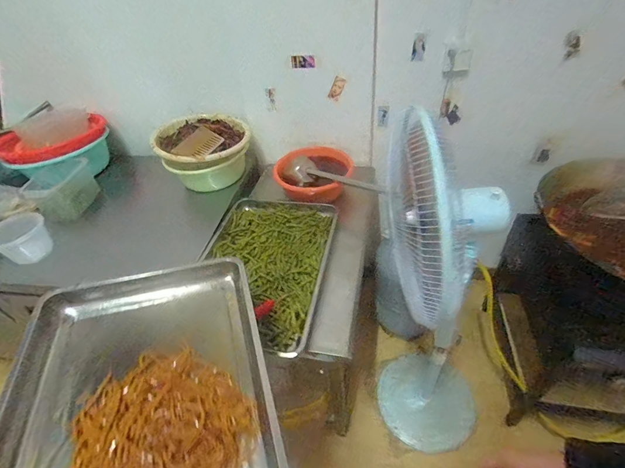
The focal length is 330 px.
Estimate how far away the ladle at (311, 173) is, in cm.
118.9
